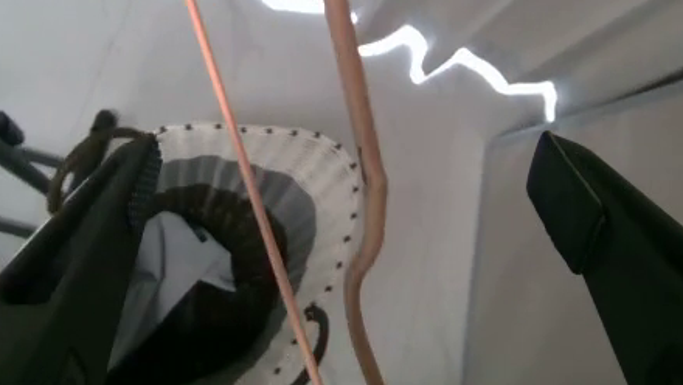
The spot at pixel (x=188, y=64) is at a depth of 1071 millimeters.
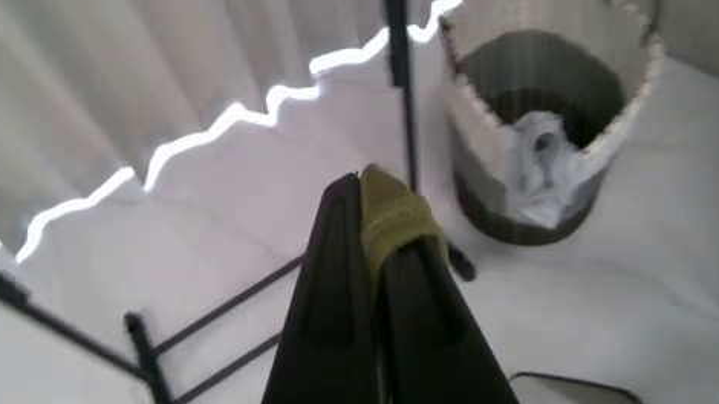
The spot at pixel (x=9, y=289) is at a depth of 672 millimeters.
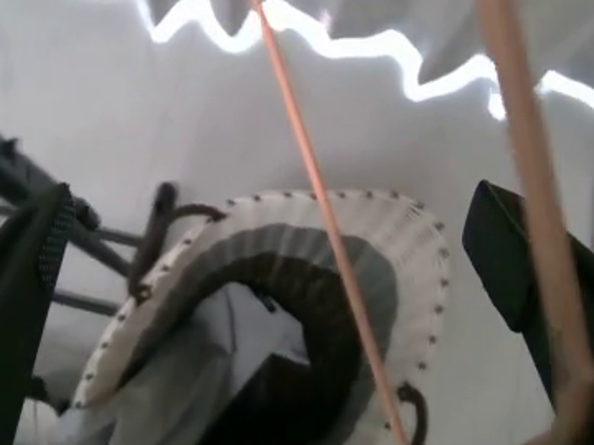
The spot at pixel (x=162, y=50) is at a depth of 1136 millimeters.
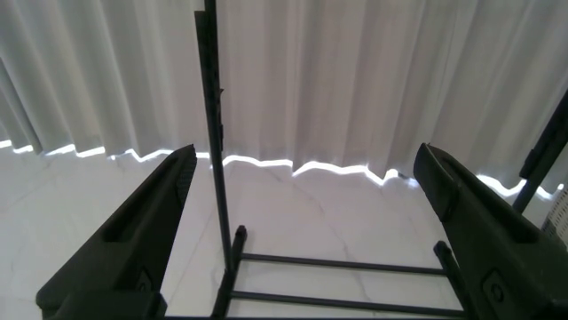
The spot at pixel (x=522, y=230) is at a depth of 133 millimeters.
